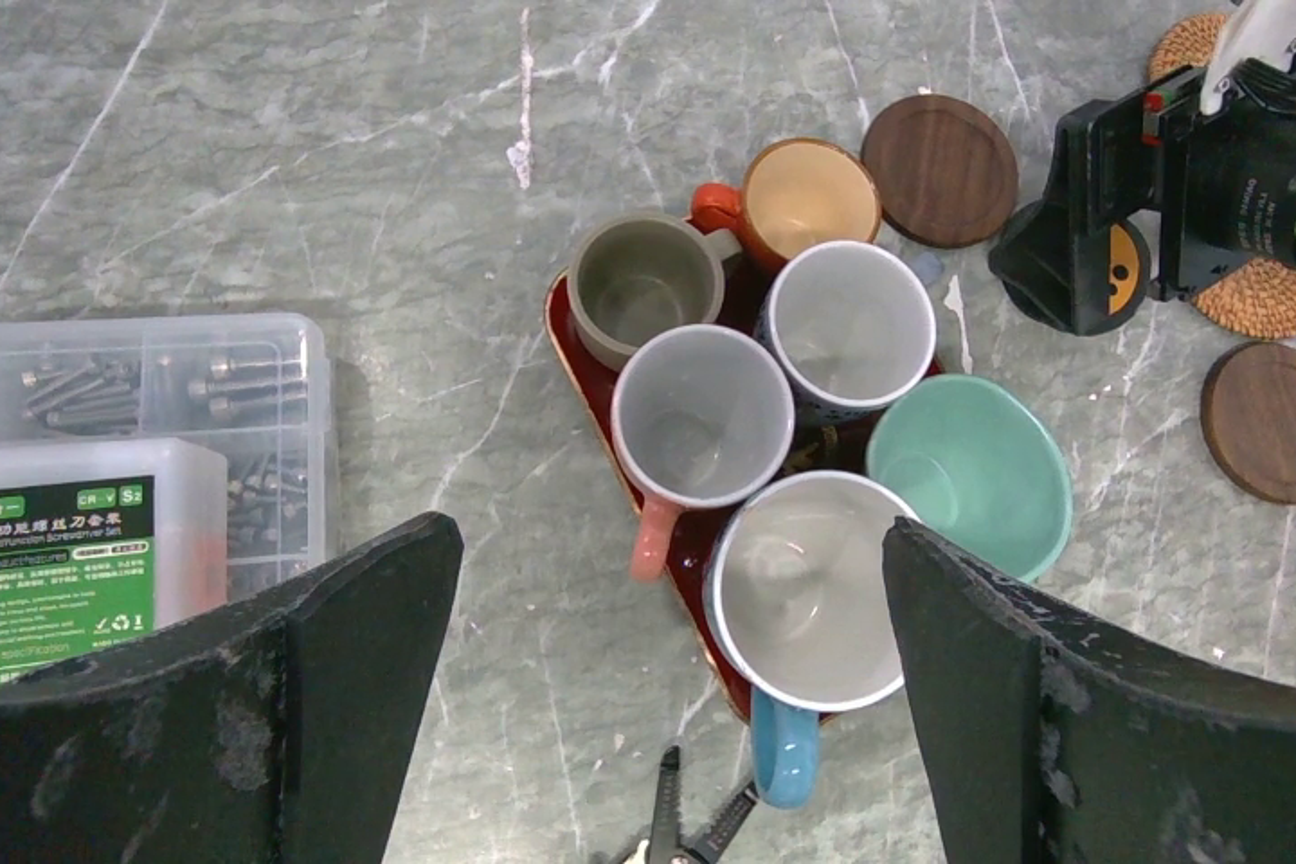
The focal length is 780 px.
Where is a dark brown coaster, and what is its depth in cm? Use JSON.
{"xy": [936, 153], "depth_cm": 42.3}
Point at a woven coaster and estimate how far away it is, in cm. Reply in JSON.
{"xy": [1269, 301], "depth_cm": 43.6}
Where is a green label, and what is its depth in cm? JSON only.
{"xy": [45, 576], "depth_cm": 25.2}
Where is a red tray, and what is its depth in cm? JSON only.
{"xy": [830, 449], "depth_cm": 38.7}
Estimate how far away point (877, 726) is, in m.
0.367
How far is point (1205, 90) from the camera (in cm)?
29.6
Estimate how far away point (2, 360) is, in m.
0.305
